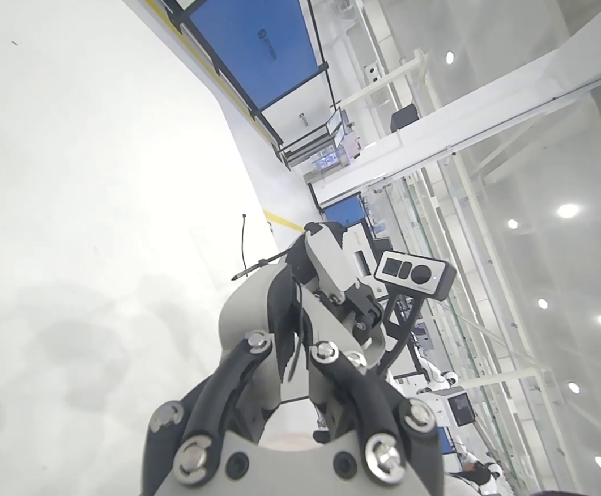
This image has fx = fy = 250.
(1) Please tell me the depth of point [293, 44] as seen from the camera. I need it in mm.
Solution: 2060 millimeters
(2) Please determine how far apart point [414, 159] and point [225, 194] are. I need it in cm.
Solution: 297.6 centimeters
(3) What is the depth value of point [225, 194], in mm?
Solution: 451 millimeters
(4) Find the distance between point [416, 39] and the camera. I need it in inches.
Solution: 164.2 inches
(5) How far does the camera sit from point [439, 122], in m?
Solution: 2.853 meters
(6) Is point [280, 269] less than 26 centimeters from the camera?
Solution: Yep
